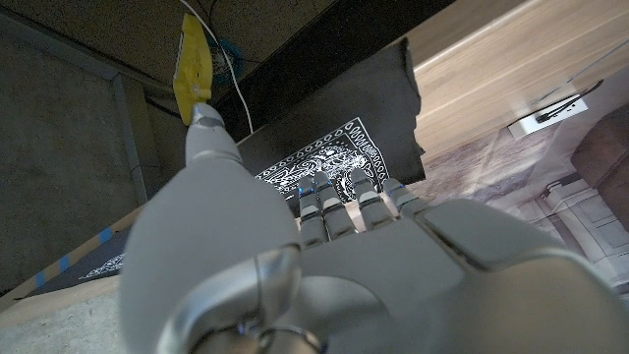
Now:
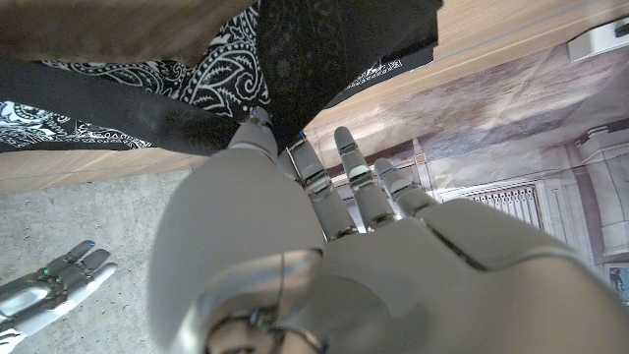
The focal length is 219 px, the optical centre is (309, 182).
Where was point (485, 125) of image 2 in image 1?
[468, 190]
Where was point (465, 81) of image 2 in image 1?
[442, 158]
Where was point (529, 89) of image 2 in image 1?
[492, 160]
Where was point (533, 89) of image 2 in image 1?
[495, 160]
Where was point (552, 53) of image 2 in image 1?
[500, 134]
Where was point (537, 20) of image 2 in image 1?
[481, 127]
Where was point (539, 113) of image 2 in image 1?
[506, 177]
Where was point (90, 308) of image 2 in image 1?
out of view
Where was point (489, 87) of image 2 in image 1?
[462, 161]
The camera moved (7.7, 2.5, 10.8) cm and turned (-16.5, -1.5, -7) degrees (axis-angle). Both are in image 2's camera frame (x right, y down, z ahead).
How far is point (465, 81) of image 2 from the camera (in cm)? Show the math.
In image 1: (442, 158)
Lens distortion: small, but non-square pixels can throw off triangulation
Depth ≈ 59.2 cm
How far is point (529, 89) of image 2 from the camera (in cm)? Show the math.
In image 1: (492, 160)
Lens distortion: small, but non-square pixels can throw off triangulation
Depth ≈ 53.8 cm
